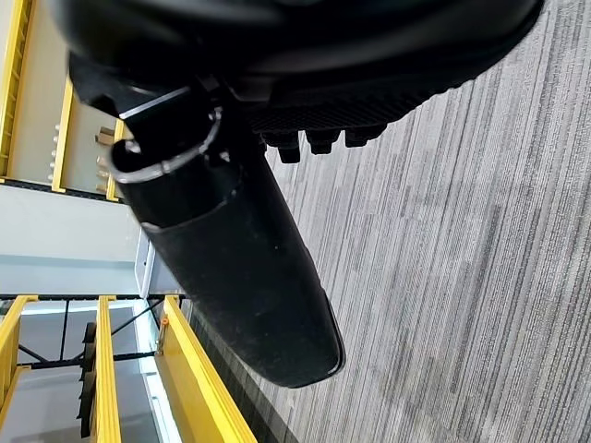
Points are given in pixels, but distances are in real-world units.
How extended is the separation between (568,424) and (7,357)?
203.1cm

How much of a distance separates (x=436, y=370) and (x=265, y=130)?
2.422 ft

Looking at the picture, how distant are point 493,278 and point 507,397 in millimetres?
224

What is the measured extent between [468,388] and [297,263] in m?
0.700

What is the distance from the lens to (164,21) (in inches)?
1.79

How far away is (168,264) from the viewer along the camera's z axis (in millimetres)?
67

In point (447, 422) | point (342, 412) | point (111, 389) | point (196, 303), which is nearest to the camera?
point (196, 303)

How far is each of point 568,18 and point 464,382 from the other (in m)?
0.756

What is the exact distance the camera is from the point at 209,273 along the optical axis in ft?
0.217

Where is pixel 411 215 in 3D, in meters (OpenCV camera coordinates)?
(0.314, -0.038, 0.744)

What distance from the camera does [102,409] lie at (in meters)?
0.957

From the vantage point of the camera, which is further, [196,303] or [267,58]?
[196,303]

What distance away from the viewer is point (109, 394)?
1.039m

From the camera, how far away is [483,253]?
1.942 ft

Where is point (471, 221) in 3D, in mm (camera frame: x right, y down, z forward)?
(396, -17, 620)

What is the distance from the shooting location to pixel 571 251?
47.8cm

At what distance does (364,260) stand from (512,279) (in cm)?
37.8

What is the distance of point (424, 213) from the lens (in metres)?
0.715

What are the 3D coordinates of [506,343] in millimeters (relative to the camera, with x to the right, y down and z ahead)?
(412, 222, 535)

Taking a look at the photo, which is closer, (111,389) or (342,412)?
(342,412)

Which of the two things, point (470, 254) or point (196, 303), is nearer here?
point (196, 303)

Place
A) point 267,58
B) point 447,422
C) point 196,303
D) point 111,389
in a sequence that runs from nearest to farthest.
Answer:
point 267,58, point 196,303, point 447,422, point 111,389

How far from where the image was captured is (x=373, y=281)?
2.677 feet
